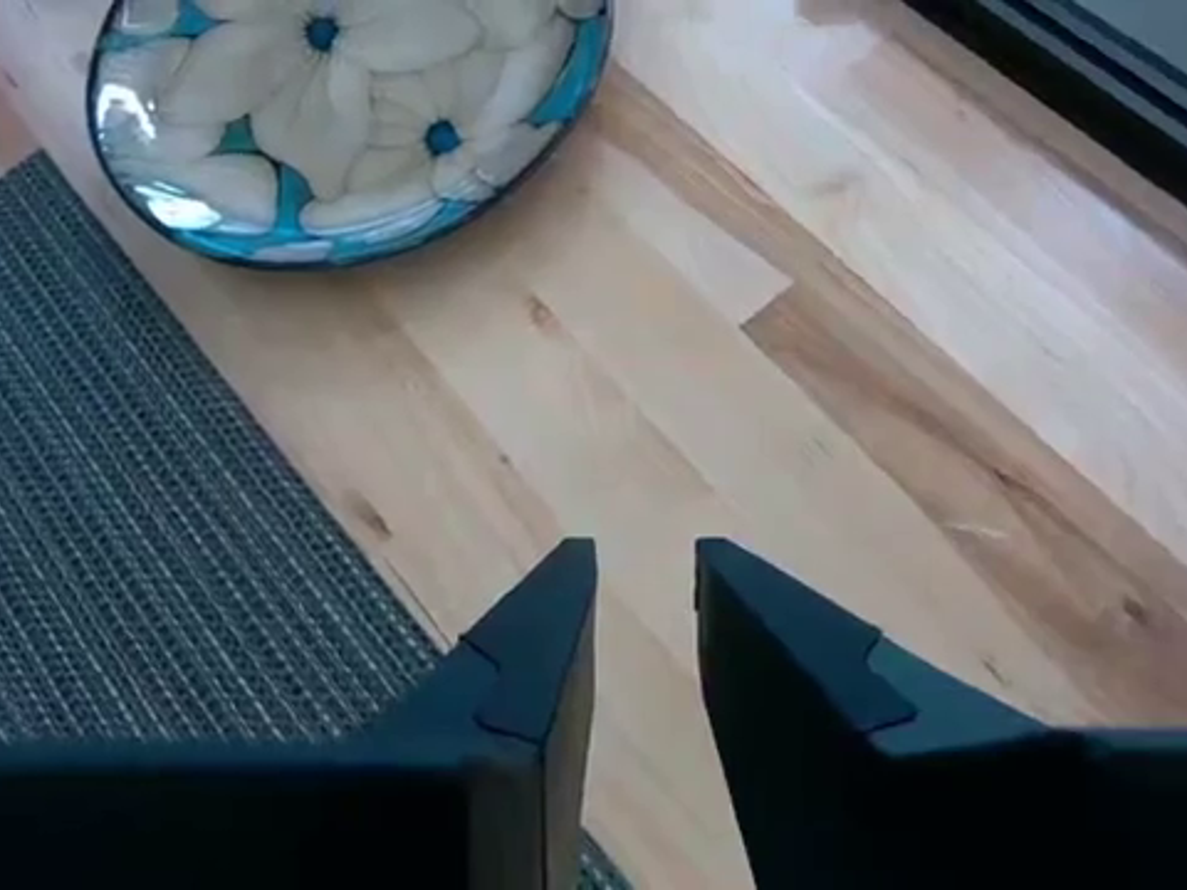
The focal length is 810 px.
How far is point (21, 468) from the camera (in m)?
0.297
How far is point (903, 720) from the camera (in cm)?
6.0
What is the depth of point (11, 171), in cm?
34.5
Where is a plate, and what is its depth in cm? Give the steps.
Location: (317, 127)
Endpoints: (92, 133), (562, 133)
Span in the image = 562 - 92 = 470 px
Actual span: about 18.7 cm
Depth = focal length * actual span / span in the image = 810 * 18.7 / 470 = 32.2 cm
